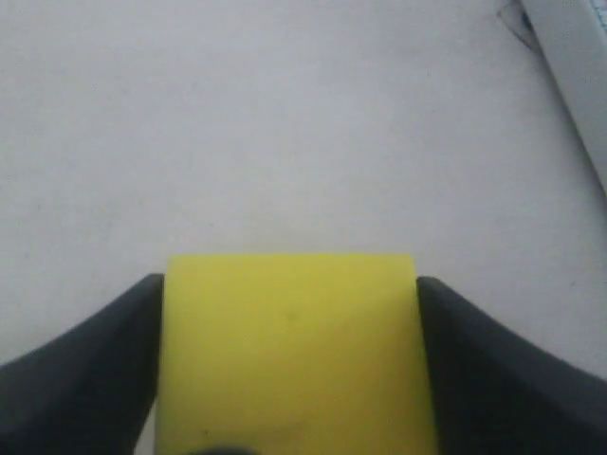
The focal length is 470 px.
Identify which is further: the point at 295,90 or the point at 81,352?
the point at 295,90

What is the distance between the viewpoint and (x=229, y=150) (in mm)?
209

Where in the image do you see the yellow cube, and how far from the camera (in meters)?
[289,351], 0.108 meters

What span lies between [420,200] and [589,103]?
0.084 meters

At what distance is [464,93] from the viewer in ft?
0.753

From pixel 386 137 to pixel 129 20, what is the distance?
0.141 meters

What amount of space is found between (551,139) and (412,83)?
2.74 inches

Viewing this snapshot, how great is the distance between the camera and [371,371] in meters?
0.108

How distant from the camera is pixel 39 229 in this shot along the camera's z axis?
7.38 inches

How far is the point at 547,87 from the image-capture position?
0.234 m

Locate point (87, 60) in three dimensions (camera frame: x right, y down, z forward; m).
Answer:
(-0.101, -0.069, 0.224)

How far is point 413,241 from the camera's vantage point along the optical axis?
19.4 cm

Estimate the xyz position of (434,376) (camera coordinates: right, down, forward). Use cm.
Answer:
(3.1, 4.0, 10.9)

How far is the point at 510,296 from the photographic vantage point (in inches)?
7.34

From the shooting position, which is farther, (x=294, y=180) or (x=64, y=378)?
(x=294, y=180)

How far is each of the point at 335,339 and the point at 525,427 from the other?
0.047 metres

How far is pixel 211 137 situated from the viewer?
0.211 meters
